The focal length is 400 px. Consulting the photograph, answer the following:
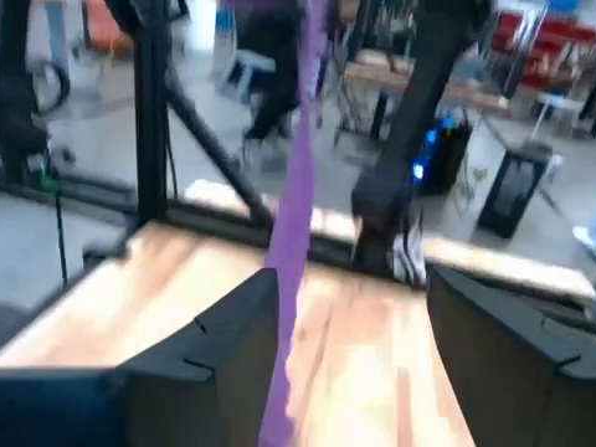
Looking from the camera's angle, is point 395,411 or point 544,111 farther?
point 544,111

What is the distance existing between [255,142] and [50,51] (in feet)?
6.295

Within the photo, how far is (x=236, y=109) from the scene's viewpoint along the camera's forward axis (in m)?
3.785

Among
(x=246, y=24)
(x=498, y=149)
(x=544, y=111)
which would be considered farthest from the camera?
(x=544, y=111)

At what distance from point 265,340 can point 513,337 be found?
5.1 centimetres

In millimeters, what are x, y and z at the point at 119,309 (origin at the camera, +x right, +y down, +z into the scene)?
(-212, 103, 485)

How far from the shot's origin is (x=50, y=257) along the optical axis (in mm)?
1621

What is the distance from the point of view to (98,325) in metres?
0.459

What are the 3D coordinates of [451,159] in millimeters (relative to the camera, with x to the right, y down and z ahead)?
(1051, -439, 2707)

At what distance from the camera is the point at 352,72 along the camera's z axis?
1936 mm

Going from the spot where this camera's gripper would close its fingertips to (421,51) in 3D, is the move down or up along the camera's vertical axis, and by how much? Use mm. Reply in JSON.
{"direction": "up", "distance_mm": 237}

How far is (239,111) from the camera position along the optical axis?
3751mm

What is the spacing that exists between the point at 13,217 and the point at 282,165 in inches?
61.66

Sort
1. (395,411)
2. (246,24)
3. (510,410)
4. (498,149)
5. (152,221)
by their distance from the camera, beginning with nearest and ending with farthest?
(510,410)
(395,411)
(152,221)
(246,24)
(498,149)

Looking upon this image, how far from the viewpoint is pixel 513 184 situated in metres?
2.283

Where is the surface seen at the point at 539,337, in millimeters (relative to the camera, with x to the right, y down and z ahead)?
(40, 19, 65)

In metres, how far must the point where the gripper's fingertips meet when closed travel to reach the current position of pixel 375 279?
0.522

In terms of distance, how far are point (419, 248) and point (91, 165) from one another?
222.9 centimetres

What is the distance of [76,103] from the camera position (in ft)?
10.630

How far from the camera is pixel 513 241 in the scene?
237.9 centimetres

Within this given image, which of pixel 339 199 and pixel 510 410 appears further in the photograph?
pixel 339 199

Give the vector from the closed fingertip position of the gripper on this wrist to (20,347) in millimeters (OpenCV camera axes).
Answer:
(-298, 108, 309)

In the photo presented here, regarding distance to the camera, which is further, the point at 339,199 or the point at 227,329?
the point at 339,199

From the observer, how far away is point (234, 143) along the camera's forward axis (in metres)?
2.997

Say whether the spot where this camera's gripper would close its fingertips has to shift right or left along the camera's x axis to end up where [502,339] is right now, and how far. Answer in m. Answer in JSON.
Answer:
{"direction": "right", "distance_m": 0.022}

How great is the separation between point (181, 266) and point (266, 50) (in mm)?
2058

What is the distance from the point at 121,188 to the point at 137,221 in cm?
9.5
